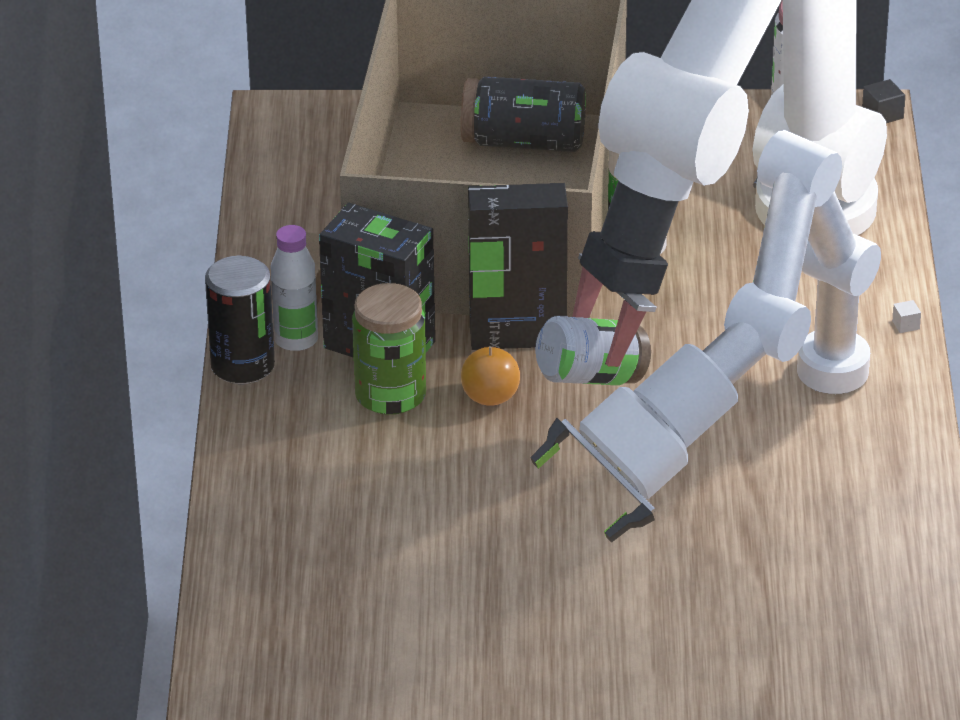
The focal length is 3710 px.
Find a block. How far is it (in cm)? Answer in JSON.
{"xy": [884, 100], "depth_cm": 414.0}
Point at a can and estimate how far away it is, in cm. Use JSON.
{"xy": [240, 319], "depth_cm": 375.2}
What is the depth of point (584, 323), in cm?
364.1
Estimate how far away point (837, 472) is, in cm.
369.6
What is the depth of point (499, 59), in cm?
414.5
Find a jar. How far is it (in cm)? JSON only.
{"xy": [588, 352], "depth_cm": 362.8}
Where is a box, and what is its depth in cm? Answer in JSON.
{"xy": [516, 262], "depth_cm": 378.2}
